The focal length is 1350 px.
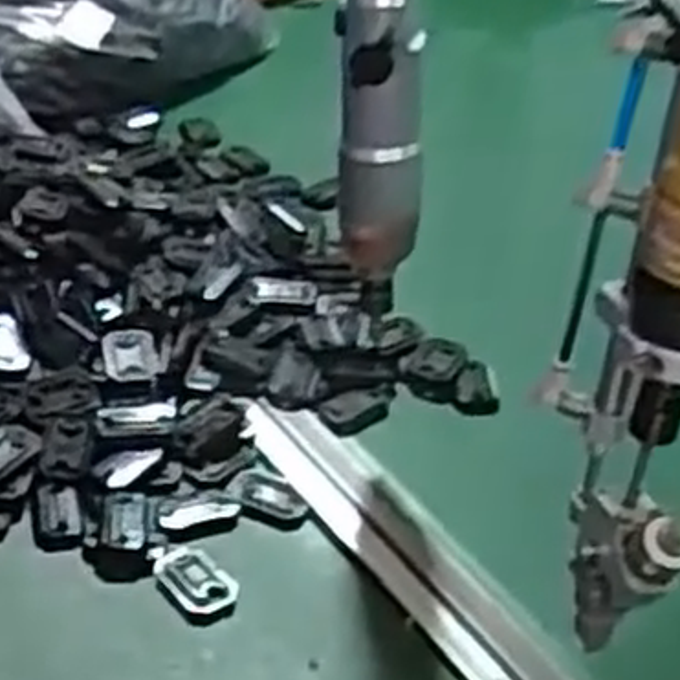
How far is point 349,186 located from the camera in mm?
667

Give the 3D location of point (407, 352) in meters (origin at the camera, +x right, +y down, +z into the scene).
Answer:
(0.039, 0.008, 0.805)

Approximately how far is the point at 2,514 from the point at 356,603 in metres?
0.185

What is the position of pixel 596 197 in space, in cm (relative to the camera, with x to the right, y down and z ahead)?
(9.2, -5.1, 51.0)

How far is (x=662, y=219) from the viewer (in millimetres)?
462

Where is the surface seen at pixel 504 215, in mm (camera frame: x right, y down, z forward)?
(138, -105, 1186)

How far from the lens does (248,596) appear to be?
0.647m

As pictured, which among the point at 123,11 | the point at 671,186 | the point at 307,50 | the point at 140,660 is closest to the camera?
the point at 671,186

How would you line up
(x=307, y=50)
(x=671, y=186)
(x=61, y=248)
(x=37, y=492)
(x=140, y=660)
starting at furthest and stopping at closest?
(x=307, y=50)
(x=61, y=248)
(x=37, y=492)
(x=140, y=660)
(x=671, y=186)

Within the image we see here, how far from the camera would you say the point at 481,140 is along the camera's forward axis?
117.3 centimetres

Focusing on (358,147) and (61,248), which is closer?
(358,147)

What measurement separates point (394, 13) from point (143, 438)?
0.254 metres

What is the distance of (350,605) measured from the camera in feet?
2.150

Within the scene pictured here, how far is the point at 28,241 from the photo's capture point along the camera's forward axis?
2.674 feet

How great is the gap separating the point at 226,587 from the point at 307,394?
0.158m

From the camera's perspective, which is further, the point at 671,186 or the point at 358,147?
the point at 358,147

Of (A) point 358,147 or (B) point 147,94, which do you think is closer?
(A) point 358,147

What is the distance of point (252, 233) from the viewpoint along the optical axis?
0.886 meters

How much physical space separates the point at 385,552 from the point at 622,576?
183 millimetres

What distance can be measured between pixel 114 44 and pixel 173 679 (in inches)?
23.02

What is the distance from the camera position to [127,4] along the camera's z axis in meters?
1.052

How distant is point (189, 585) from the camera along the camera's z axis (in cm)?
64.1

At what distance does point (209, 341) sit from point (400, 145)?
7.34 inches
